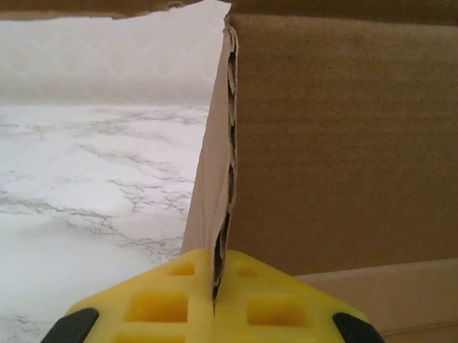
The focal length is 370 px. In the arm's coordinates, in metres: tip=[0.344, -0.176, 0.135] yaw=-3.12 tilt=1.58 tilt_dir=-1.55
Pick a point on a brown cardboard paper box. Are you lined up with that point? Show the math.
Brown cardboard paper box: pixel (358, 150)
Where the gripper would land, going straight down: (216, 272)
Offset right in the picture: about 0.047 m
Offset up in the picture: about 0.042 m
Picture right, in the arm's axes = (cos(yaw), sin(yaw)) = (cos(-3.12), sin(-3.12)) = (-1.000, -0.022)
Picture up, in the arm's axes = (-sin(yaw), cos(yaw)) = (0.022, -1.000)
Move = offset right * picture right + offset up * picture up = 0.047 * (-1.000, -0.022) + 0.042 * (0.022, -1.000) = (-0.046, -0.043) m
Target = tip + move = (0.344, -0.176) + (-0.046, -0.043) = (0.298, -0.219) m
Distance to move = sqrt((-0.046)^2 + (-0.043)^2) = 0.063 m
Lined up (within 0.02 m)? 0.063 >= 0.02, so no
